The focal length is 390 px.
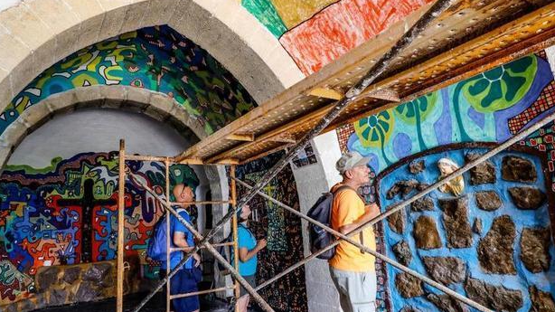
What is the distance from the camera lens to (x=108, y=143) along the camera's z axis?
7.61 meters

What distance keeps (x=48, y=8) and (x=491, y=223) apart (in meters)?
3.62

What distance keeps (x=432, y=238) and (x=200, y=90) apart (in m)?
3.55

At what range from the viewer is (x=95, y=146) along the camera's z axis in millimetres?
7611

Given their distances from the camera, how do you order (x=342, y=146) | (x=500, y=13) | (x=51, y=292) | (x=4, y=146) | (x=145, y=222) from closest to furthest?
(x=500, y=13) → (x=342, y=146) → (x=4, y=146) → (x=51, y=292) → (x=145, y=222)

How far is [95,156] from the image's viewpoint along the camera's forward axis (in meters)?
7.88

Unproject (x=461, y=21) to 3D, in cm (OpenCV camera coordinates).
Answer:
(61, -45, 129)

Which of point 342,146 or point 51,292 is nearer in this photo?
point 342,146

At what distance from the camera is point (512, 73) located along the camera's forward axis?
2.60 m

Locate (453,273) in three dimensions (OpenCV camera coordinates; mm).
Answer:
(1379, 923, 3066)

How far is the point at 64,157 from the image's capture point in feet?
24.8

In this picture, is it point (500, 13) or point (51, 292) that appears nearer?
point (500, 13)

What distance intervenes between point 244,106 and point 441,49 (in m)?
3.63

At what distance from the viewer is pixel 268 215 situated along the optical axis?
5.31 meters

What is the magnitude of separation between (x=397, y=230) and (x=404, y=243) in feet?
0.44

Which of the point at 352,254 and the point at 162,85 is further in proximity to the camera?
the point at 162,85

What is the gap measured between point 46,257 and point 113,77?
169 inches

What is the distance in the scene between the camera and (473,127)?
2869 mm

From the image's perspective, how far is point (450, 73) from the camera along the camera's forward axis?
5.60 feet

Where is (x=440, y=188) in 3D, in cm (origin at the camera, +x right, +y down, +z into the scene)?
(130, 26, 313)

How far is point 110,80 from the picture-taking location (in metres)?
5.08

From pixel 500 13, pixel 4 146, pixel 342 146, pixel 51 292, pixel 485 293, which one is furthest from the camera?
pixel 51 292

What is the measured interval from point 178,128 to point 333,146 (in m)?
3.01
